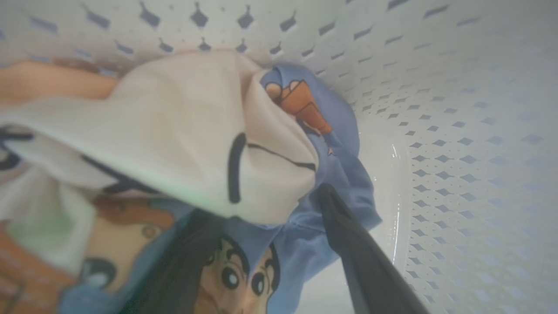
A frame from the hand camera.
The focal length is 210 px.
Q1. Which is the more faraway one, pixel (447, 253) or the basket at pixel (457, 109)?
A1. pixel (447, 253)

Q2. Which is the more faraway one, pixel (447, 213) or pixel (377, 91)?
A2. pixel (447, 213)

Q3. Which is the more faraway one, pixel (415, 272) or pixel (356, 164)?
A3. pixel (415, 272)

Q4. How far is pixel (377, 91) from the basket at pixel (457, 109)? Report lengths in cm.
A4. 4.7

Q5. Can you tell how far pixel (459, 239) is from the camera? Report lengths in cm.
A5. 14.1

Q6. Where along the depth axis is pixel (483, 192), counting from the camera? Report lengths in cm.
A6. 12.4

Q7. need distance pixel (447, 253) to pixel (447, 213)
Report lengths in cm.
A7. 2.9

